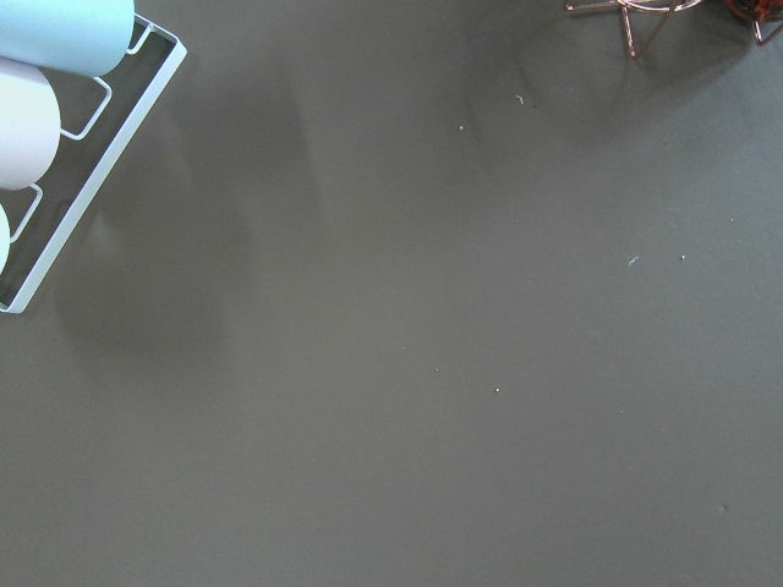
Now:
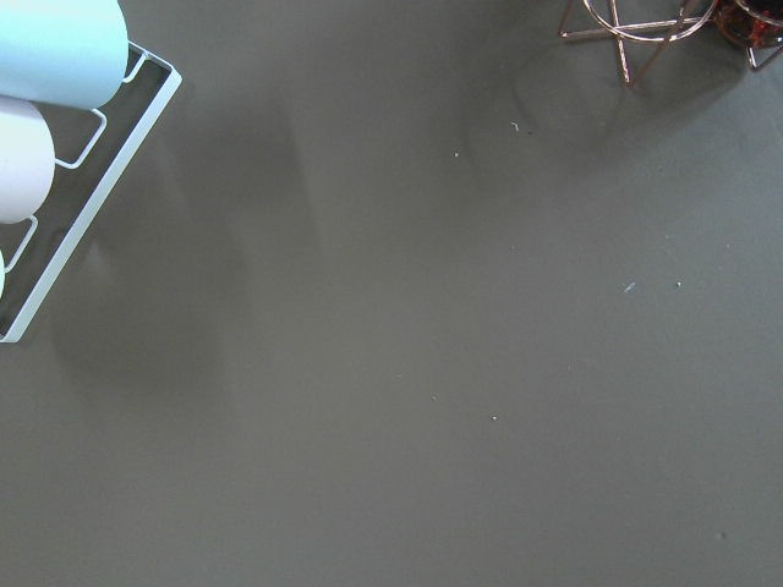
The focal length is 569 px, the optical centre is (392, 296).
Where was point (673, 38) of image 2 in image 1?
[678, 8]
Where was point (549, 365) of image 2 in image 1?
[553, 337]
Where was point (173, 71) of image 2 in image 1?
[177, 43]
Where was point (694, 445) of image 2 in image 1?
[697, 418]
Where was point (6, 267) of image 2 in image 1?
[11, 237]
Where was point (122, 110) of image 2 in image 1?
[127, 82]
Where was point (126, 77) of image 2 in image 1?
[131, 49]
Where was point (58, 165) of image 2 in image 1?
[63, 136]
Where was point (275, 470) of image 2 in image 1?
[278, 440]
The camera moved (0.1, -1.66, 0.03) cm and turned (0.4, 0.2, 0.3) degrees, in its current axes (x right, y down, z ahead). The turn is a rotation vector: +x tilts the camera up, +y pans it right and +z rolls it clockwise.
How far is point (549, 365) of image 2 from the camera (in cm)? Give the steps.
In image 1: (553, 337)
Lens distortion: small
Corrected for the turn = (553, 337) rotated by (-0.4, -0.2, -0.3) degrees = (551, 340)
Disparity in y = 340 - 365 = -25 px
Pixels from centre = 340 - 296 = 44 px
Depth = (focal length * move down - pixels from centre * move ahead) / disparity = (569 * (-1.66) - 44 * 0.03) / (-25) = (-944.54 - 1.32) / (-25) = -945.86 / (-25) = 37.8 cm
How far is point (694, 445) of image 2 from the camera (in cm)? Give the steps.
In image 1: (697, 418)
Lens distortion: small
Corrected for the turn = (697, 418) rotated by (-0.4, -0.2, -0.3) degrees = (696, 420)
Disparity in y = 420 - 445 = -25 px
Pixels from centre = 420 - 296 = 124 px
Depth = (focal length * move down - pixels from centre * move ahead) / disparity = (569 * (-1.66) - 124 * 0.03) / (-25) = (-944.54 - 3.72) / (-25) = -948.26 / (-25) = 37.9 cm
